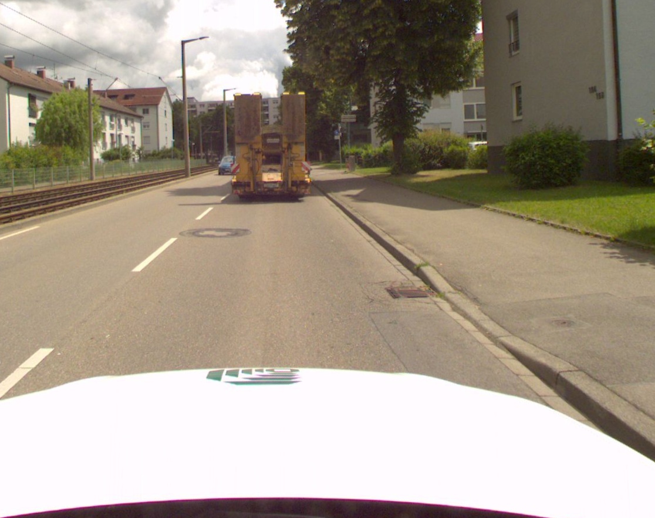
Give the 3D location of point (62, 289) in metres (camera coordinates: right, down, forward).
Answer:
(-3.06, 0.36, 6.33)

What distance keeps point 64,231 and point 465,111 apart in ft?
144

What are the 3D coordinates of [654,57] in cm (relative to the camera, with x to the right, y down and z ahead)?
(854, -535, 1578)

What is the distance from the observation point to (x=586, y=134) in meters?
17.3

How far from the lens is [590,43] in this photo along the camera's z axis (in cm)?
1645

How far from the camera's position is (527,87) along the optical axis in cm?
2087

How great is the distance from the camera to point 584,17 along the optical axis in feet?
54.4

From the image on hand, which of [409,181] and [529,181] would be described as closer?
[529,181]

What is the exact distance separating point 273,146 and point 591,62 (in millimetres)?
15619

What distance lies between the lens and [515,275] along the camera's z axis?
22.7ft

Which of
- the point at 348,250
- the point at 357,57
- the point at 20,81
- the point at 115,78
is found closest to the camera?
the point at 348,250

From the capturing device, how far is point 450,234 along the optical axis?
9.84 meters

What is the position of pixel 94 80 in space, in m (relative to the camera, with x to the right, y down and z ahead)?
(-16.52, -12.26, 36.91)

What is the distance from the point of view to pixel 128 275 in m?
7.10

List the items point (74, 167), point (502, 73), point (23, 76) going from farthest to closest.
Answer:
point (23, 76)
point (74, 167)
point (502, 73)

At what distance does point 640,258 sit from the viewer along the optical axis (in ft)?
24.3

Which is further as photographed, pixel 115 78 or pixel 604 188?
pixel 115 78

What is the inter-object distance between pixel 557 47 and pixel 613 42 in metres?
2.80

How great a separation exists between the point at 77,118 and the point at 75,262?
4334cm

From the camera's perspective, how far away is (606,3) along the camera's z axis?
15.5 metres

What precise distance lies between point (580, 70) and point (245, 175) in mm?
10337

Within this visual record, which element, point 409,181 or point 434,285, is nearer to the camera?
point 434,285

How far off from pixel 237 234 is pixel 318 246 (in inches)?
81.1
